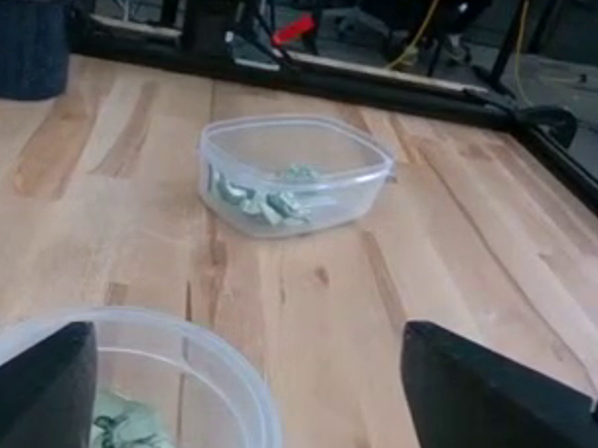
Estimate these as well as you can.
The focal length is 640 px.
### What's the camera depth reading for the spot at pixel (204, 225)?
Approximately 16.7 in.

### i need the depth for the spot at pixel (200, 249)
15.6 in from the camera.

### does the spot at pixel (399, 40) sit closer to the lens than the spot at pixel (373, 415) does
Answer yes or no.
No.

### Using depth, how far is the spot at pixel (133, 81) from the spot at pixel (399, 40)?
Somewhere around 142.2 in.

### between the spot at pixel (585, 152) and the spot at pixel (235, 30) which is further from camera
The spot at pixel (585, 152), by depth.

